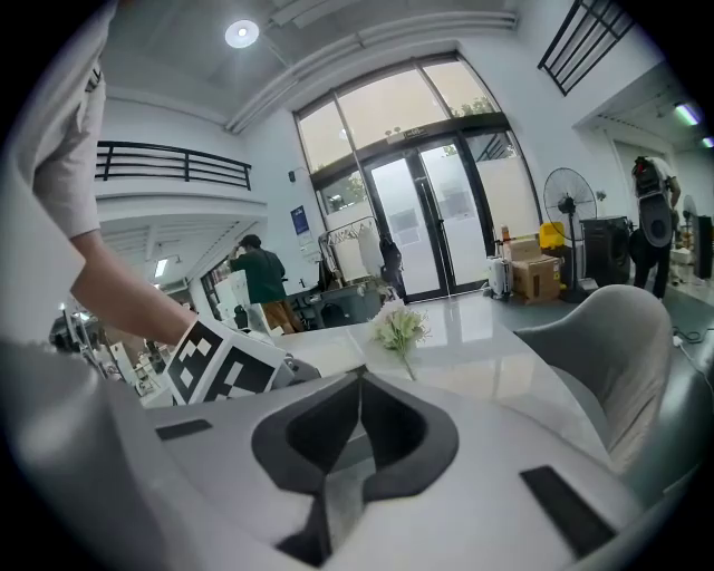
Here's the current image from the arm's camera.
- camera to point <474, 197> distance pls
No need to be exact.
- 205 cm
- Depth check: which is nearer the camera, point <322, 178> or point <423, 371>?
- point <423, 371>
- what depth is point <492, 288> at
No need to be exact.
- 193 cm
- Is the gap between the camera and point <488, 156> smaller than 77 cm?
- no
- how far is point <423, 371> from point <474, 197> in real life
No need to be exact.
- 282 cm
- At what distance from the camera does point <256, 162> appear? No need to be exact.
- 271 cm
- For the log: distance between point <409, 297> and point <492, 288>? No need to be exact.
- 129 cm
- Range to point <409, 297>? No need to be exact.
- 281 cm
